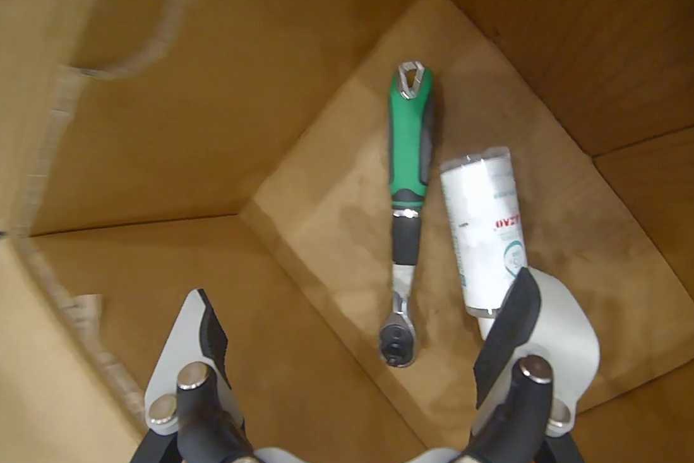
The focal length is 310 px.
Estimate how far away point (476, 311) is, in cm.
18.5
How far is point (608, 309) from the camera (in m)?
0.19
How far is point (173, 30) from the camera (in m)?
0.11
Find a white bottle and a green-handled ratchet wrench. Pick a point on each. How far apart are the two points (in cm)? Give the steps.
White bottle: pixel (485, 230), depth ≈ 17.4 cm
Green-handled ratchet wrench: pixel (408, 190), depth ≈ 19.3 cm
Difference across the image ≈ 4.9 cm
Depth difference = 19.3 - 17.4 = 1.9 cm
Straight-line distance = √(difference across the image² + depth difference²) = √(4.9² + 1.9²) = 5.3 cm
